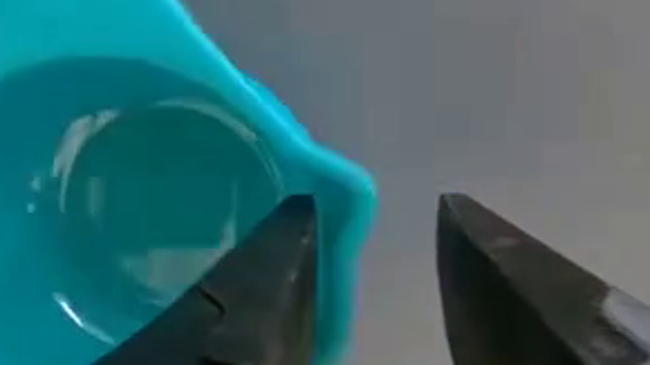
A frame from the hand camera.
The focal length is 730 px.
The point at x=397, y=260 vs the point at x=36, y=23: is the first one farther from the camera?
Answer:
yes
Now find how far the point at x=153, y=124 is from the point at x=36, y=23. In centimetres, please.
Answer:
approx. 2.4 cm
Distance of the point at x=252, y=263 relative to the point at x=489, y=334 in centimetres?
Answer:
approx. 2.8 cm
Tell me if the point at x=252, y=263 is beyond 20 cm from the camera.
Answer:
no
